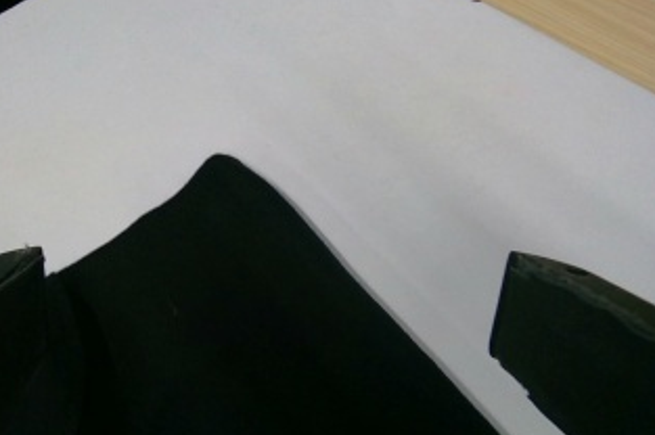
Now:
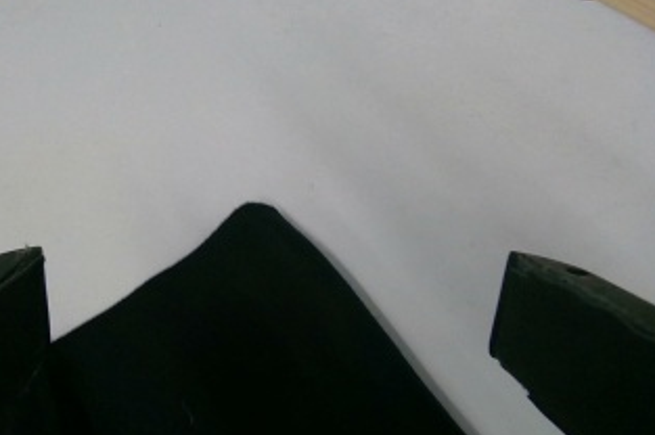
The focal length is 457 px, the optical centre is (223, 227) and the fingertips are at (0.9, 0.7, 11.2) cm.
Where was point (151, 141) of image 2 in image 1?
[140, 119]
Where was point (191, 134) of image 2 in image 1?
[172, 111]
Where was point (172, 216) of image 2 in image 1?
[156, 173]
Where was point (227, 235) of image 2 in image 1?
[201, 181]
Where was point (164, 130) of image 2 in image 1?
[150, 110]
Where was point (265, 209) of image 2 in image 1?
[231, 161]
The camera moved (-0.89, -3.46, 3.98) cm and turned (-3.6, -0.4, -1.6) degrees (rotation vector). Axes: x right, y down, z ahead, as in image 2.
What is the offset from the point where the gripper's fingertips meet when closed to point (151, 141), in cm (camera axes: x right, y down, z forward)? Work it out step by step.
Match in image 1: (140, 119)
Lens distortion: small
Corrected for the turn = (140, 119) rotated by (3.6, 0.4, 1.6) degrees = (145, 86)
Parallax in y = 86 − 141 = -55 px
Pixels from centre = 86 − 227 = -141 px
Depth = (focal length × move down − pixels from centre × move ahead) ÷ parallax = (457 × (-3.46) − (-141) × 3.98) ÷ (-55) = (-1581.22 − (-561.18)) ÷ (-55) = -1020.04 ÷ (-55) = 18.5 cm
Right of the camera = (x − centre x) × depth ÷ focal length = (151 − 223) × 18.5 ÷ 457 = -2.9 cm
Down from the camera = (y − centre y) × depth ÷ focal length = (141 − 227) × 18.5 ÷ 457 = -3.5 cm
Offset = (right, down, depth) − fingertips = (-2.9, -3.5, 18.5) − (0.9, 0.7, 11.2) = (-3.8, -4.2, 7.3) cm
Between the fingers? no
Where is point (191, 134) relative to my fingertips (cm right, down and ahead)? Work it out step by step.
Match in image 1: (172, 111)
Lens distortion: small
Corrected for the turn = (172, 111) rotated by (3.6, 0.4, 1.6) degrees = (178, 79)
Parallax in y = 79 − 134 = -55 px
Pixels from centre = 79 − 227 = -148 px
Depth = (focal length × move down − pixels from centre × move ahead) ÷ parallax = (457 × (-3.46) − (-148) × 3.98) ÷ (-55) = (-1581.22 − (-589.04)) ÷ (-55) = -992.18 ÷ (-55) = 18.0 cm
Right of the camera = (x − centre x) × depth ÷ focal length = (191 − 223) × 18.0 ÷ 457 = -1.3 cm
Down from the camera = (y − centre y) × depth ÷ focal length = (134 − 227) × 18.0 ÷ 457 = -3.7 cm
Offset = (right, down, depth) − fingertips = (-1.3, -3.7, 18.0) − (0.9, 0.7, 11.2) = (-2.2, -4.4, 6.8) cm
Between the fingers? no
